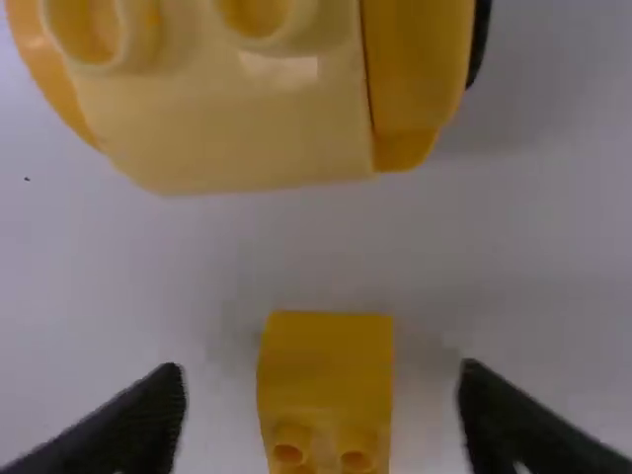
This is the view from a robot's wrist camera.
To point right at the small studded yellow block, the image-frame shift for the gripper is up.
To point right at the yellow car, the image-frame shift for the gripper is up.
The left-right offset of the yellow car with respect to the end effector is 0.4 inches to the left.
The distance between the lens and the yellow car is 1.7 inches.
